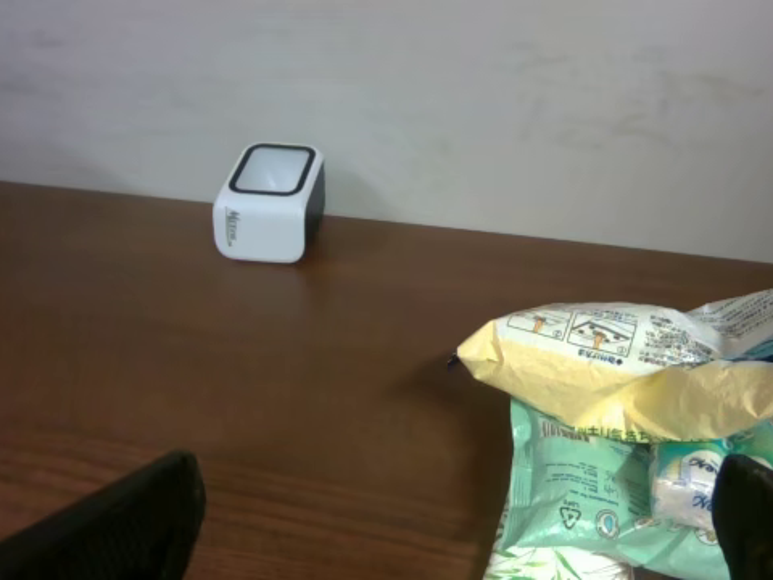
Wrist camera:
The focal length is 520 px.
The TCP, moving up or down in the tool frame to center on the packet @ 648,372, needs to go 6.9 cm down.
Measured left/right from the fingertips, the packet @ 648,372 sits 9.1 cm to the right.
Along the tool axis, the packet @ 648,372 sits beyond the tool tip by 13.9 cm.
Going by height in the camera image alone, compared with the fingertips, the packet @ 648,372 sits higher.
